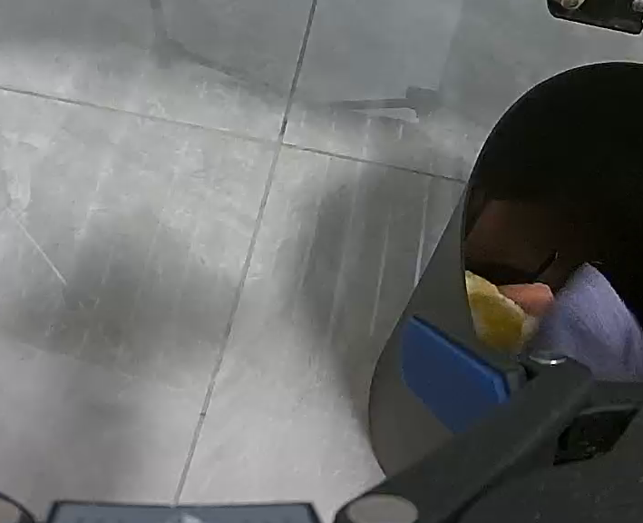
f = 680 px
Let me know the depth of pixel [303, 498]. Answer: 474mm
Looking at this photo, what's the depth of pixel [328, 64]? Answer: 620mm
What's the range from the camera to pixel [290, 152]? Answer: 581mm
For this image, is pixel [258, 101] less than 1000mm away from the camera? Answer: yes
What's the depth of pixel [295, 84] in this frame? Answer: 609mm
